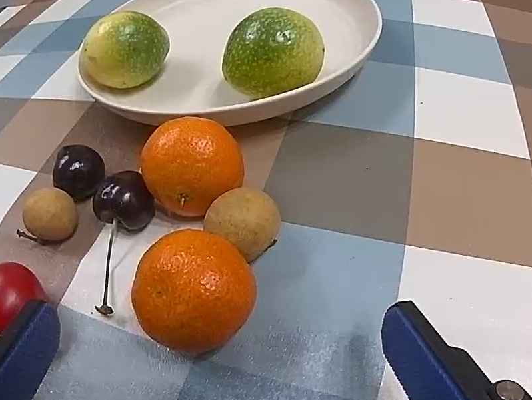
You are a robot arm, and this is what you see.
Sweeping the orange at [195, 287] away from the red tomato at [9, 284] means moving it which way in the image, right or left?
right
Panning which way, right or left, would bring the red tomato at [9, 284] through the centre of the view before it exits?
left
